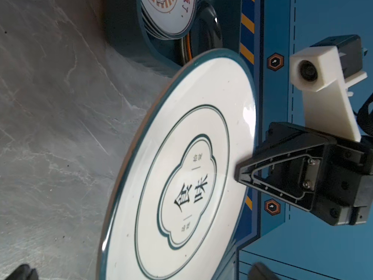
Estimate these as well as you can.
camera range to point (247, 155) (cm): 23.9
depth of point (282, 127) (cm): 27.9
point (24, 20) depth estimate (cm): 21.3
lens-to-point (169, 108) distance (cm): 12.1
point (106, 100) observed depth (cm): 31.3
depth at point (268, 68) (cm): 76.9
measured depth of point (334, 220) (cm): 24.3
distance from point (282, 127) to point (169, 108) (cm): 19.0
